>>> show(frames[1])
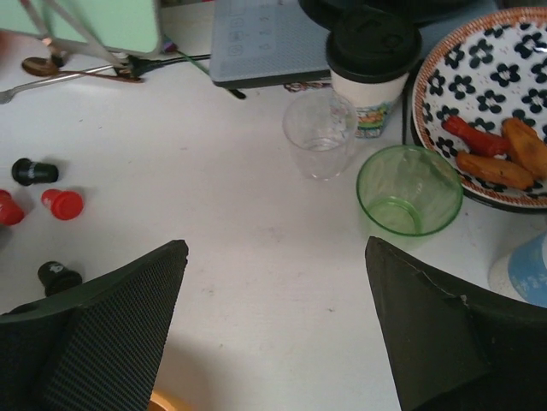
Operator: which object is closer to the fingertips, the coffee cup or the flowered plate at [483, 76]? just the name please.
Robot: the coffee cup
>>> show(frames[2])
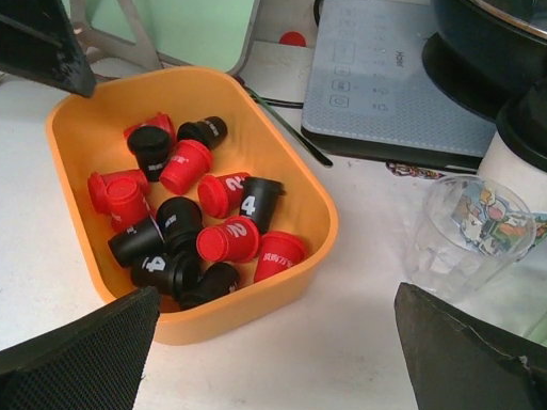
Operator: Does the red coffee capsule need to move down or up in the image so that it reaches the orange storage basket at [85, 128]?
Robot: up
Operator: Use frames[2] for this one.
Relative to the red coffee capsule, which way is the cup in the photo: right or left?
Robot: right
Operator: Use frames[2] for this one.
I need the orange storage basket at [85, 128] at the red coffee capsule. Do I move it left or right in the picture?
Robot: right
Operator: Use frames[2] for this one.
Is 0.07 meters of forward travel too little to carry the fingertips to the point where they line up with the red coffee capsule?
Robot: yes
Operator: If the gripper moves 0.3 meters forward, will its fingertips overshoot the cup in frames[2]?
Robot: yes
